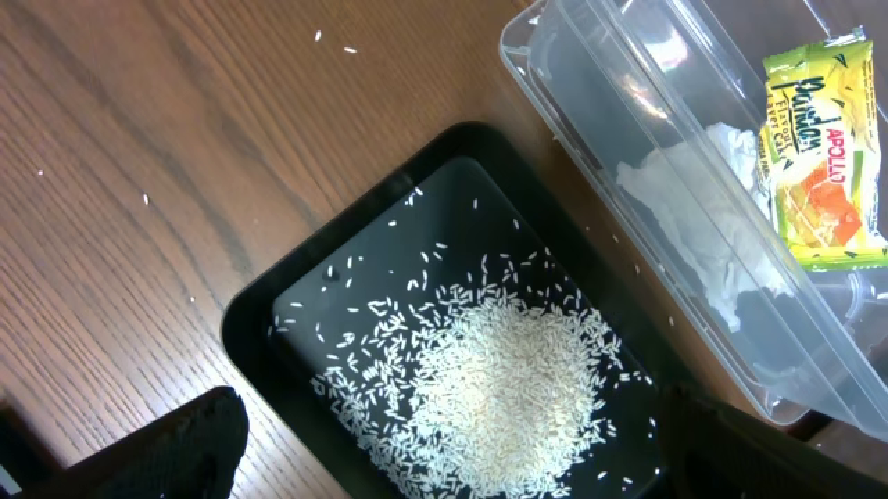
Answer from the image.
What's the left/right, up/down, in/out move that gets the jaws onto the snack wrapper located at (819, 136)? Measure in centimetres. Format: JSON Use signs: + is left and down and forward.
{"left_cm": -21.2, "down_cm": -1.9, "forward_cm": 18.7}
